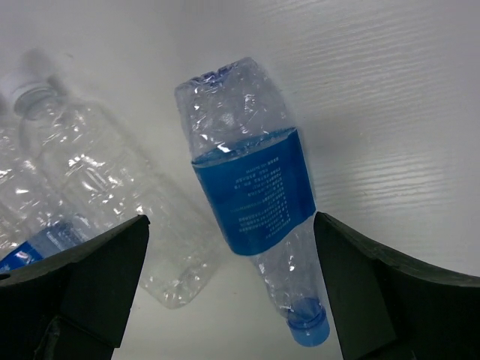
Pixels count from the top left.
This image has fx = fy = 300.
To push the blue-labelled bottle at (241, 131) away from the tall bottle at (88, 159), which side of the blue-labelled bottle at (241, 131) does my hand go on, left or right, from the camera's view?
left

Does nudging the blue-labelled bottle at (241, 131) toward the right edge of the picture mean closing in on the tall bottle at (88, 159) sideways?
no

